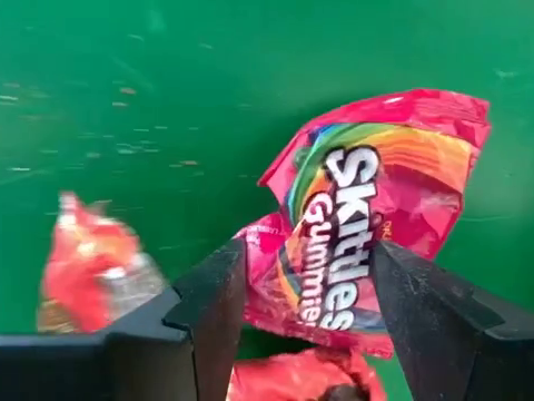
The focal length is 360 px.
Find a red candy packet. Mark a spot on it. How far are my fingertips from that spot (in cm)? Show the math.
Where the fingertips would meet: at (321, 260), depth: about 10.9 cm
Red candy packet: at (367, 176), depth: about 10.0 cm
Forward = object depth - fingertip depth = 10.0 - 10.9 = -0.9 cm
Right of the fingertips: about 1.2 cm
Down from the fingertips: about -2.5 cm
Total distance = sqrt(forward^2 + right^2 + down^2) = sqrt((-0.9)^2 + 1.2^2 + (-2.5)^2) = 2.9 cm
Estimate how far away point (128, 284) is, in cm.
9.5
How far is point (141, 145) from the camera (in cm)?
11.2
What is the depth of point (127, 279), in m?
0.09
